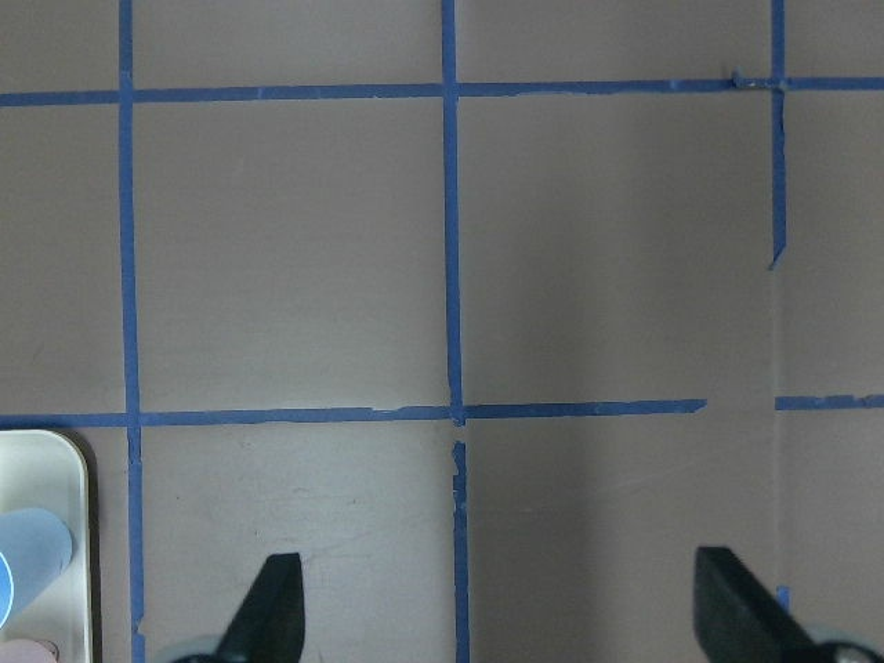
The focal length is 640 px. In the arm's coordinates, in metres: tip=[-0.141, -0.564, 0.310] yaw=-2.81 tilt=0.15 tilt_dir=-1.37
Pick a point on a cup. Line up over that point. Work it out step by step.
Cup: at (35, 539)
Going straight down, the gripper lands at: (458, 428)
Error right in the image ≈ -0.288 m
Error up in the image ≈ -0.063 m
Image right, in the arm's axes = (cos(yaw), sin(yaw)) = (cos(-2.81), sin(-2.81)) = (-0.946, -0.326)
Image up, in the arm's axes = (-sin(yaw), cos(yaw)) = (0.326, -0.946)
Move = error right × image right + error up × image up = -0.288 × (-0.946, -0.326) + (-0.063) × (0.326, -0.946) = (0.252, 0.153) m
New position = tip + move = (-0.141, -0.564) + (0.252, 0.153) = (0.111, -0.411) m
Distance to move = √(0.252² + 0.153²) = 0.295 m
Already lined up (within 0.02 m)? 0.295 ≥ 0.02, so no
